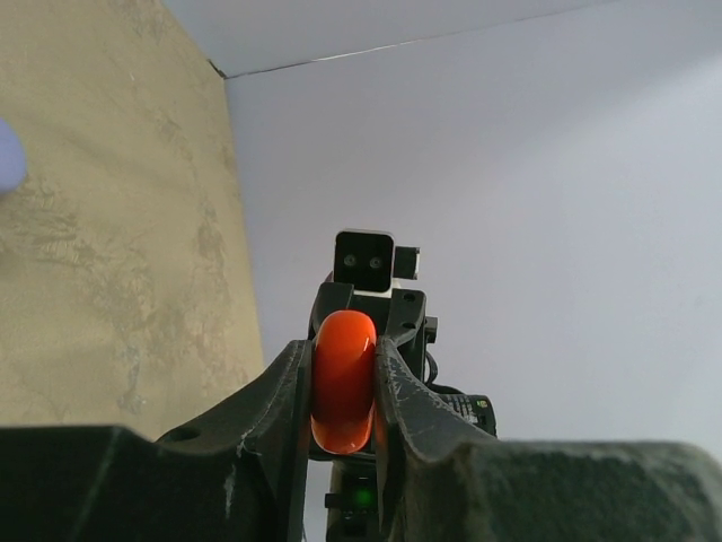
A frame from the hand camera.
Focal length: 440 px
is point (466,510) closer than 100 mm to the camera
yes
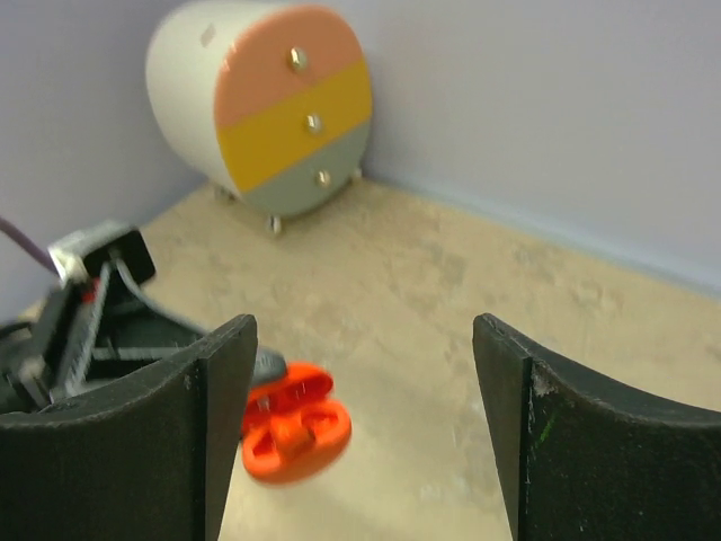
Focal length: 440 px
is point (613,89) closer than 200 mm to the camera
no
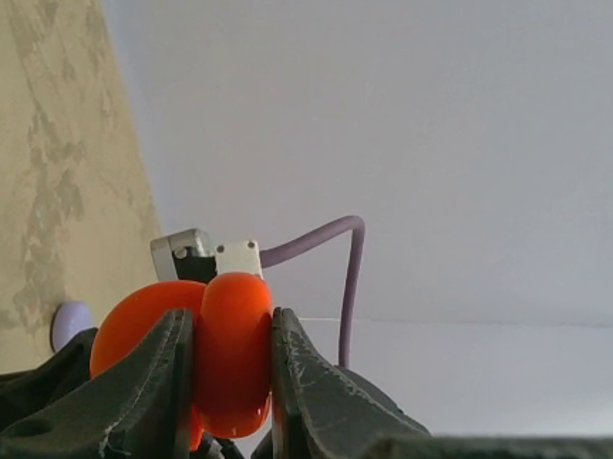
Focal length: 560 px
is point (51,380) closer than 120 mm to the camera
no
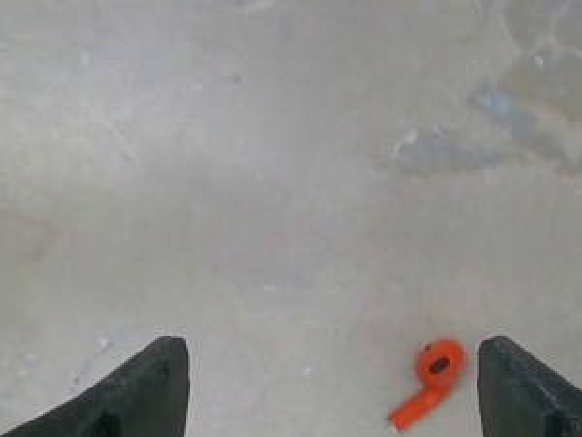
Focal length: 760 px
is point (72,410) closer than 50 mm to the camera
no
